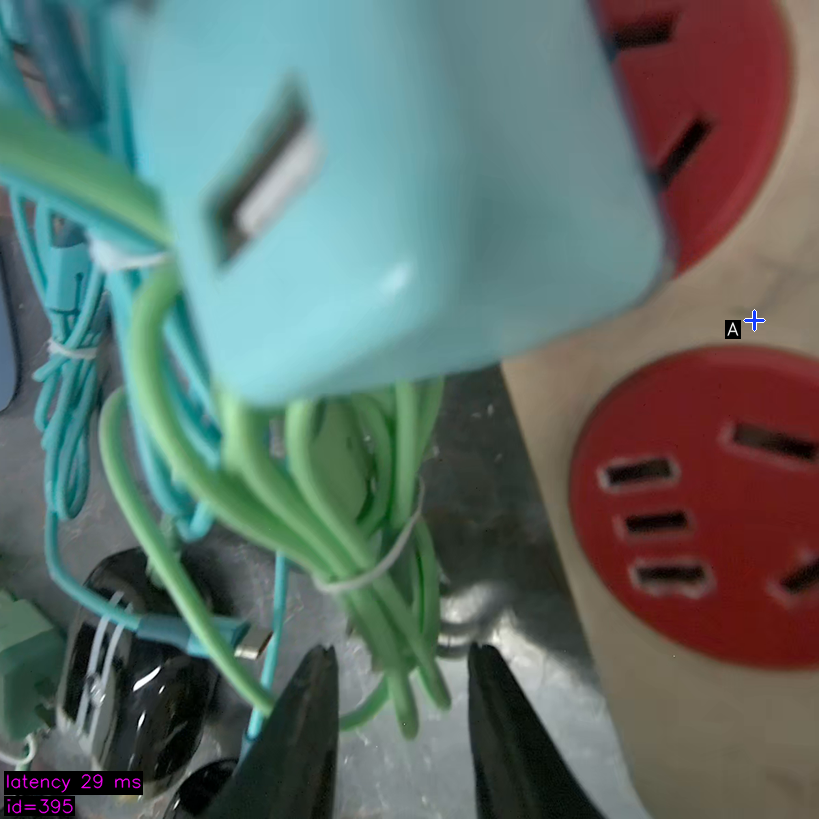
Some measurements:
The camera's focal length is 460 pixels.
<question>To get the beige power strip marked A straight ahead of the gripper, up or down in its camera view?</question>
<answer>up</answer>
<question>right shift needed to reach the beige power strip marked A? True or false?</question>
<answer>true</answer>
